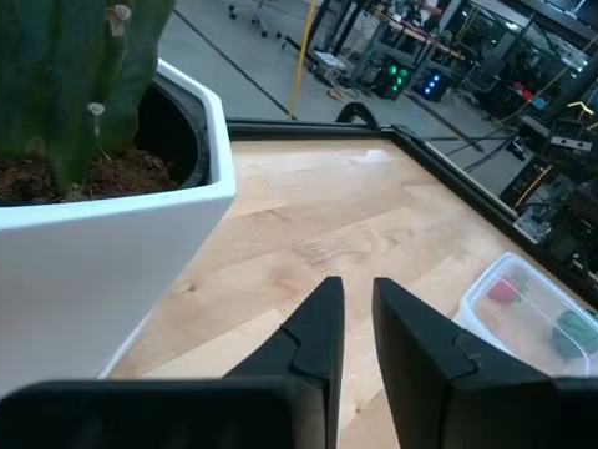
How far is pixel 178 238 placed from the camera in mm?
139

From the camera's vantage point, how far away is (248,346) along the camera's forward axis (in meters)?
0.26

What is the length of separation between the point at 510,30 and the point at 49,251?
4.02 metres

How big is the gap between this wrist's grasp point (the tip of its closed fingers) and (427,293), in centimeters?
32.9

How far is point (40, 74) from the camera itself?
11.3 centimetres

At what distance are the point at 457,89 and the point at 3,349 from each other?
13.140 feet

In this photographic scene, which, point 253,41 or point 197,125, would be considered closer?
point 197,125

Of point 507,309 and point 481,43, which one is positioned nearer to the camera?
point 507,309

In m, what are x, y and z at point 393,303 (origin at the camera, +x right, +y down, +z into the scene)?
(0.021, 0.017, 0.087)

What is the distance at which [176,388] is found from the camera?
0.118 feet

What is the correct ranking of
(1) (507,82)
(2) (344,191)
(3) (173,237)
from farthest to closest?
(1) (507,82), (2) (344,191), (3) (173,237)

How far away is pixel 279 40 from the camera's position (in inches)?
155.04

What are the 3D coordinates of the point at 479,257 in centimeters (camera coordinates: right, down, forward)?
(25.0, 4.6, 54.2)

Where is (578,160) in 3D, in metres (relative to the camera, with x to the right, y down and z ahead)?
(0.366, -0.084, 0.501)

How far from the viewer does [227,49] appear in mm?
3174

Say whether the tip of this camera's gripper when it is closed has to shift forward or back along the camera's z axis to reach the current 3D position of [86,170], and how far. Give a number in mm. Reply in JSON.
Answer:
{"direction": "forward", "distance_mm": 22}

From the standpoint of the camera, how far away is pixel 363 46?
3.47m

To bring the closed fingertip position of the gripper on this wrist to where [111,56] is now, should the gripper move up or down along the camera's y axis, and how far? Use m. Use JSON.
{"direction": "up", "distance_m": 0.066}

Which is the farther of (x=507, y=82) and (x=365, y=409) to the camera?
(x=507, y=82)

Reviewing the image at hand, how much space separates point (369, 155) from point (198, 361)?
1.577 feet

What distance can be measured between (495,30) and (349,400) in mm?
3907

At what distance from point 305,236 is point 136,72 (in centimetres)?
26.3

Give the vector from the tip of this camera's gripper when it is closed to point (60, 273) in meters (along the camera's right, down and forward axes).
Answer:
(-0.082, -0.007, 0.005)

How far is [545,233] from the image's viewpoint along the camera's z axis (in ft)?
2.24

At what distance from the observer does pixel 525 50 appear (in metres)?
3.26

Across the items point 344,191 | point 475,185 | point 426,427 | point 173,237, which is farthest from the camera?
point 475,185
